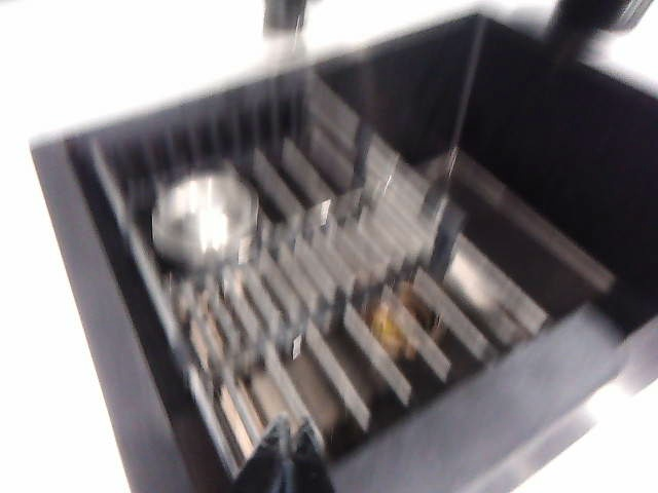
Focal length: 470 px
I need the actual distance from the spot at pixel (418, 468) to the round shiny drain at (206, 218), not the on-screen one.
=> 0.257 m
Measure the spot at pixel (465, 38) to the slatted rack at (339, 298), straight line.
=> 0.353 m
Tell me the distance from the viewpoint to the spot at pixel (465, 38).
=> 0.525 m
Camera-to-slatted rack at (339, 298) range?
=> 0.350 m
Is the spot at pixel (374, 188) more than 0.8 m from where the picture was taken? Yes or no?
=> No
